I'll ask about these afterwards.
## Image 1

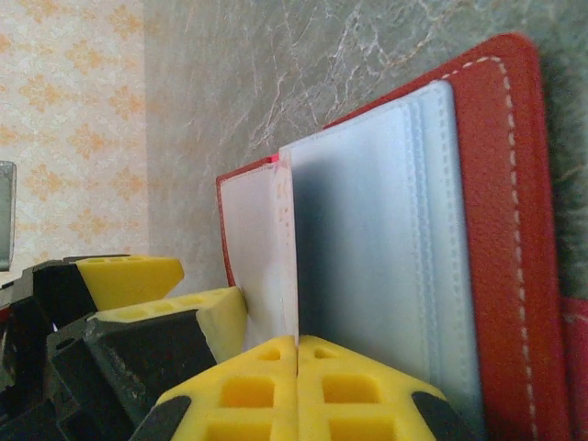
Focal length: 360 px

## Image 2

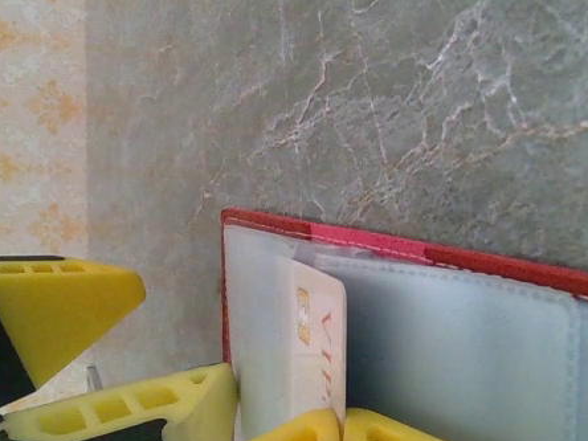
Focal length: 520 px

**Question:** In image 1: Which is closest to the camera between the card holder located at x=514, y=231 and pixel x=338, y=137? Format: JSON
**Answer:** {"answer": "card holder located at x=514, y=231"}

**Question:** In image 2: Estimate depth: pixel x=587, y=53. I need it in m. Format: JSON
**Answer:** {"answer_m": 0.066}

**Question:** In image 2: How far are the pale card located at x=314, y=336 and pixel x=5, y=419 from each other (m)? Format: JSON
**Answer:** {"answer_m": 0.078}

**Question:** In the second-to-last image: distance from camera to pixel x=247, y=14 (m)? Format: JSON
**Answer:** {"answer_m": 0.171}

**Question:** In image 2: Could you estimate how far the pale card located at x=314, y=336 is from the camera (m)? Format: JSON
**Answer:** {"answer_m": 0.112}

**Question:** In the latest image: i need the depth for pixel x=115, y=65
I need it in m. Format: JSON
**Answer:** {"answer_m": 0.417}

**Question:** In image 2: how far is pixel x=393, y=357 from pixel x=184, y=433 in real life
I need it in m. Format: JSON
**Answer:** {"answer_m": 0.064}

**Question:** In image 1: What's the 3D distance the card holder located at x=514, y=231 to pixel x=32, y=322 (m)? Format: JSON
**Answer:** {"answer_m": 0.191}

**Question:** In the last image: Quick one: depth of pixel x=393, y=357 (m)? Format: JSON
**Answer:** {"answer_m": 0.099}

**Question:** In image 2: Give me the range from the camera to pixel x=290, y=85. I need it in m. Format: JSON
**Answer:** {"answer_m": 0.145}

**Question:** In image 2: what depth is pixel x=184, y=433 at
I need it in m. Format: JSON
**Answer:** {"answer_m": 0.133}

